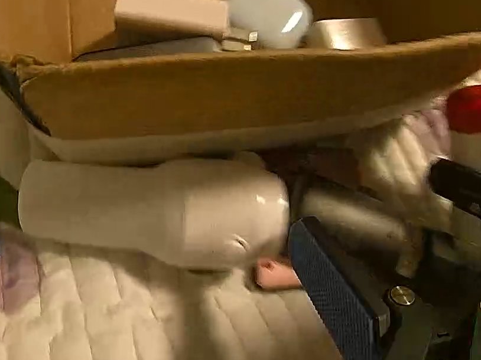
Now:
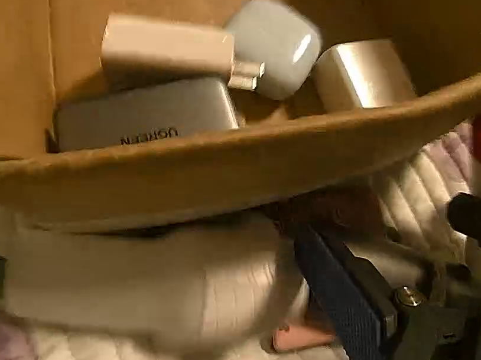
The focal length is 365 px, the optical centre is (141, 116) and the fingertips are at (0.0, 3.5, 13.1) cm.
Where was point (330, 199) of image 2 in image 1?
[313, 155]
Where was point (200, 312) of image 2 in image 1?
[189, 236]
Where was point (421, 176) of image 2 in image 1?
[402, 147]
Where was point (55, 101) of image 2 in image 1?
[71, 55]
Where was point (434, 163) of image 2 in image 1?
[415, 136]
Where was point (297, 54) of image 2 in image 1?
[288, 26]
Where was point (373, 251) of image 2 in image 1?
[351, 203]
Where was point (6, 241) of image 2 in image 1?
[21, 170]
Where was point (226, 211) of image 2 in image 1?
[219, 148]
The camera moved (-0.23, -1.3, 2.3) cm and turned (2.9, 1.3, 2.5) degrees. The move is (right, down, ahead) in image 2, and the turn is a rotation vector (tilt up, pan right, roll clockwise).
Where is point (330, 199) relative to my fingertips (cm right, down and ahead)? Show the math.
In image 1: (313, 155)
Lens distortion: too large to triangulate
Depth by eye ≈ 14.5 cm
Right of the camera ≈ 8.5 cm
Down from the camera ≈ 3.8 cm
From the fingertips = (right, down, depth) - fingertips = (8.5, 3.8, 14.5) - (0.0, 3.5, 13.1) = (8.5, 0.3, 1.4) cm
Would closing now pinch that exact spot? no
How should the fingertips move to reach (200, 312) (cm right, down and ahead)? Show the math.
In image 1: (189, 236)
Lens distortion: too large to triangulate
Depth by eye ≈ 8.9 cm
Right of the camera ≈ 1.6 cm
Down from the camera ≈ 5.4 cm
From the fingertips = (right, down, depth) - fingertips = (1.6, 5.4, 8.9) - (0.0, 3.5, 13.1) = (1.6, 1.9, -4.2) cm
Would closing now pinch that exact spot? maybe
